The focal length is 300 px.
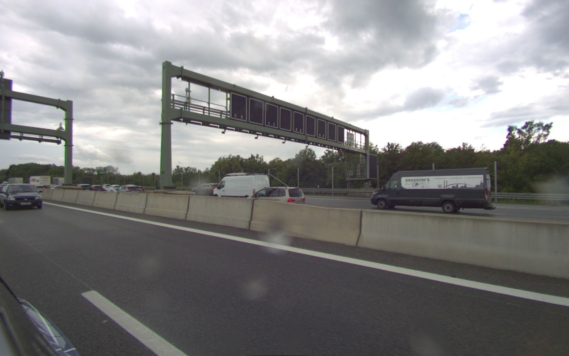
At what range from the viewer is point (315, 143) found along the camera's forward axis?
28712 mm

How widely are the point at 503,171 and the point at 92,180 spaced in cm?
9109

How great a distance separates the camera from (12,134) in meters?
27.7

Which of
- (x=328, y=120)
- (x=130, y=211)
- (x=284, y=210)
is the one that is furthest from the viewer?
(x=328, y=120)

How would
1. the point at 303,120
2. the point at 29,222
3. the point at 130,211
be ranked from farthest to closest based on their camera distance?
1. the point at 303,120
2. the point at 130,211
3. the point at 29,222

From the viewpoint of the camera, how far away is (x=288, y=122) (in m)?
25.6

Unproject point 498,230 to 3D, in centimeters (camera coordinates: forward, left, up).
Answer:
(503, -371, -89)

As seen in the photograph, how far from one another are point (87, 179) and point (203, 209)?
259 feet

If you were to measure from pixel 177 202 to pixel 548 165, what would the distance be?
2607 inches

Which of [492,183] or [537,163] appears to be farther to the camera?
[537,163]

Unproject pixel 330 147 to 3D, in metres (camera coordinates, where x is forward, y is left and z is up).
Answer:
(30.94, -5.27, 3.02)

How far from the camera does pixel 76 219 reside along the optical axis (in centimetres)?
1191

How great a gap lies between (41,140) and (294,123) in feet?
82.6

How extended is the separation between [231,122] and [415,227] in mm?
16819

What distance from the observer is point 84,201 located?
19159 mm

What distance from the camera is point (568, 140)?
5218 centimetres

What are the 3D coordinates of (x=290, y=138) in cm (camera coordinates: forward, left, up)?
(2574, -90, 325)

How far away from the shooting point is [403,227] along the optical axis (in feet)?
19.8

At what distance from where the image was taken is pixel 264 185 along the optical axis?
82.5 feet

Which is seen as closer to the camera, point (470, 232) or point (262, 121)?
point (470, 232)

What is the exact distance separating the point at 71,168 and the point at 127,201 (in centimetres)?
2087

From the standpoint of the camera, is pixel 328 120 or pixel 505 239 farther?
pixel 328 120

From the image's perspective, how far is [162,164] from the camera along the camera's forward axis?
1713cm
